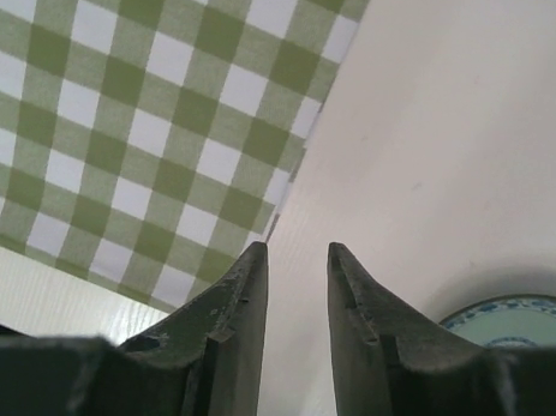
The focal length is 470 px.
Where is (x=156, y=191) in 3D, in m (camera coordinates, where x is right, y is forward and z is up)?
(-0.082, 0.321, 0.012)

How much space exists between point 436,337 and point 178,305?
30.1 centimetres

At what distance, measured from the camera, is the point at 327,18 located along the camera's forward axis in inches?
10.37

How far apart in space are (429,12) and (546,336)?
9.44 inches

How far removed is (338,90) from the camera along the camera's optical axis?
0.917ft

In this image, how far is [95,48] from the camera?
0.941 ft

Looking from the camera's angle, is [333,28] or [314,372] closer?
[333,28]

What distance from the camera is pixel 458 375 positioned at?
38 millimetres

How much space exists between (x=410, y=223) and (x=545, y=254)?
0.095 m

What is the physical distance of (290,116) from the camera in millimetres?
289

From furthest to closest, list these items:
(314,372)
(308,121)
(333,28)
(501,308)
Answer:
(314,372) > (501,308) > (308,121) > (333,28)

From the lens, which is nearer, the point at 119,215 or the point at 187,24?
the point at 187,24

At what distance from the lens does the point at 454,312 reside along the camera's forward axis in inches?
12.95

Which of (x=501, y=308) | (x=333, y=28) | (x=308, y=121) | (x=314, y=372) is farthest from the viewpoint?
(x=314, y=372)

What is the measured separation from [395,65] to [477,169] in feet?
0.277

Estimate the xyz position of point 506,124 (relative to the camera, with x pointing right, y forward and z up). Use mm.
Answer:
(138, 275, 51)

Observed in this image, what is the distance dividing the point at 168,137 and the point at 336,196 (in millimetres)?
115

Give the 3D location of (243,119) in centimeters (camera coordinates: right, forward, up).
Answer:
(-2.2, 29.3, 5.6)

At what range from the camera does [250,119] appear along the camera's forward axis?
0.961 feet

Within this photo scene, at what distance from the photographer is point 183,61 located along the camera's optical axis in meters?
0.284

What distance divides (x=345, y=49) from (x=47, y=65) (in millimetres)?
184

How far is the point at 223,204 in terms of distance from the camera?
0.319m

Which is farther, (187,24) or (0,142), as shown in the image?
(0,142)
